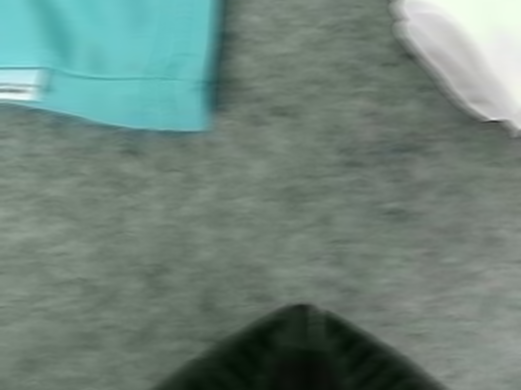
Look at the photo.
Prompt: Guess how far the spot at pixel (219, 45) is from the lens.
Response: The photo places the spot at pixel (219, 45) at a depth of 10 inches.

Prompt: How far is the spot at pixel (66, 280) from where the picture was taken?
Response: The spot at pixel (66, 280) appears at a camera distance of 10 inches.

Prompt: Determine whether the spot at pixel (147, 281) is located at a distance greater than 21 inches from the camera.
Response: no

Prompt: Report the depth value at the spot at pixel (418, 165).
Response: The spot at pixel (418, 165) is at a depth of 10 inches.

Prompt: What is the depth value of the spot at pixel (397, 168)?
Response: The z-distance from the camera to the spot at pixel (397, 168) is 10 inches.

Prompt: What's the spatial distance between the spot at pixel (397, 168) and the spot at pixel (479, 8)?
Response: distance from the spot at pixel (397, 168) to the spot at pixel (479, 8) is roughly 3 inches

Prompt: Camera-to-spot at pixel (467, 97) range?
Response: In camera coordinates, the spot at pixel (467, 97) has a depth of 10 inches.

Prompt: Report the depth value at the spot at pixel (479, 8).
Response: The camera is separated from the spot at pixel (479, 8) by 9 inches.

